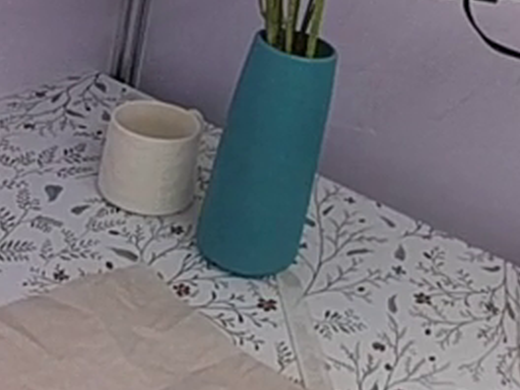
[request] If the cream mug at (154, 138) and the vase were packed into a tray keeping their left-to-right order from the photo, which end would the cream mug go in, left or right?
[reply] left
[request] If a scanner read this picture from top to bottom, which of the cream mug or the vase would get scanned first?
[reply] the cream mug
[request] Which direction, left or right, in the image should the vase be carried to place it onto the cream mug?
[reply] left
